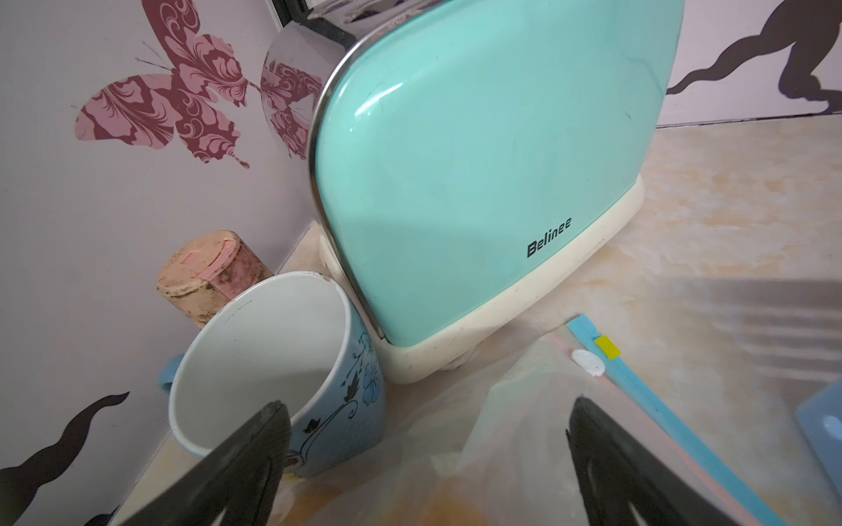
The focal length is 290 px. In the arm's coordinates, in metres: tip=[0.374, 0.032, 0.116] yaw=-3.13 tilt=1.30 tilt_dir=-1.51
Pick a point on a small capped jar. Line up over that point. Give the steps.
Small capped jar: at (209, 273)
Going straight down, the gripper lands at: (458, 490)
Error right in the picture ≈ -0.113 m
Error up in the picture ≈ 0.071 m
Picture right, in the arm's axes = (cos(yaw), sin(yaw)) = (cos(-3.13), sin(-3.13)) = (-1.000, -0.012)
Picture up, in the arm's axes = (-sin(yaw), cos(yaw)) = (0.012, -1.000)
Move = error right × picture right + error up × picture up = -0.113 × (-1.000, -0.012) + 0.071 × (0.012, -1.000) = (0.114, -0.070) m
Goal = tip + move = (0.374, 0.032) + (0.114, -0.070) = (0.488, -0.038) m
Distance to move = √(0.114² + (-0.070)²) = 0.134 m
Lined up before the move (within 0.02 m)? 0.134 ≥ 0.02, so no
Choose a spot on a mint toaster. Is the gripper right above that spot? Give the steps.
Mint toaster: at (478, 182)
Going straight down, the gripper lands at: (458, 490)
Error right in the picture ≈ 0.031 m
Error up in the picture ≈ 0.090 m
Picture right, in the arm's axes = (cos(yaw), sin(yaw)) = (cos(-3.13), sin(-3.13)) = (-1.000, -0.012)
Picture up, in the arm's axes = (-sin(yaw), cos(yaw)) = (0.012, -1.000)
Move = error right × picture right + error up × picture up = 0.031 × (-1.000, -0.012) + 0.090 × (0.012, -1.000) = (-0.030, -0.090) m
Goal = tip + move = (0.374, 0.032) + (-0.030, -0.090) = (0.344, -0.058) m
Distance to move = √((-0.030)² + (-0.090)²) = 0.095 m
Lined up (within 0.02 m)? 0.095 ≥ 0.02, so no
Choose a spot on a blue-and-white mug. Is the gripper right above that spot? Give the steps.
Blue-and-white mug: at (273, 364)
Going straight down, the gripper lands at: (458, 490)
Error right in the picture ≈ -0.088 m
Error up in the picture ≈ 0.042 m
Picture right, in the arm's axes = (cos(yaw), sin(yaw)) = (cos(-3.13), sin(-3.13)) = (-1.000, -0.012)
Picture up, in the arm's axes = (-sin(yaw), cos(yaw)) = (0.012, -1.000)
Move = error right × picture right + error up × picture up = -0.088 × (-1.000, -0.012) + 0.042 × (0.012, -1.000) = (0.089, -0.041) m
Goal = tip + move = (0.374, 0.032) + (0.089, -0.041) = (0.463, -0.009) m
Distance to move = √(0.089² + (-0.041)²) = 0.098 m
Lined up (within 0.02 m)? 0.098 ≥ 0.02, so no
